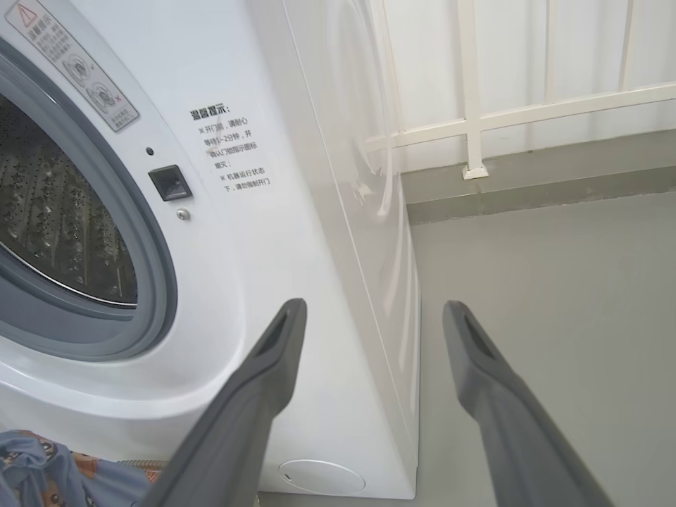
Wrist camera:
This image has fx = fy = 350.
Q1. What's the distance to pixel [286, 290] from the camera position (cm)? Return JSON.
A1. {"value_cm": 24.1}

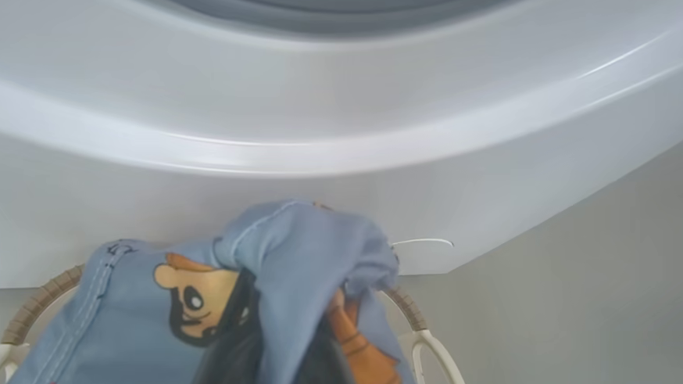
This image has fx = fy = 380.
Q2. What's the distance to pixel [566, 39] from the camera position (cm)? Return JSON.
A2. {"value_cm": 20.6}

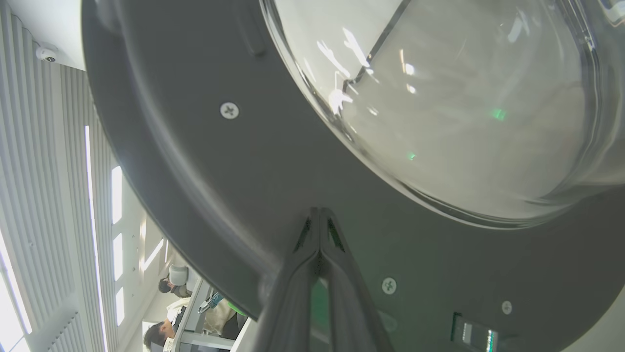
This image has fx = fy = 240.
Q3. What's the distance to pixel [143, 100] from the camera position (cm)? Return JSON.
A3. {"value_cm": 8.0}

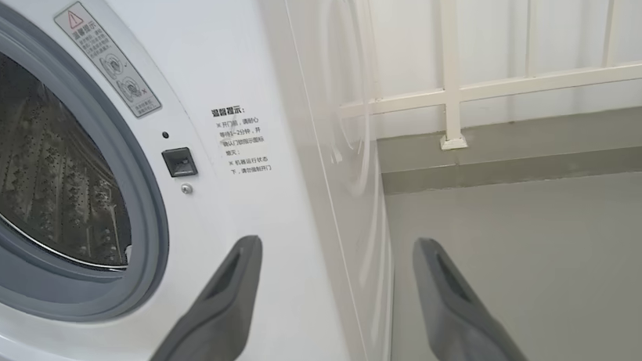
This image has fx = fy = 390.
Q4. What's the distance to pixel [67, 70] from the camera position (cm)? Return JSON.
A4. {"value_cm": 26.1}

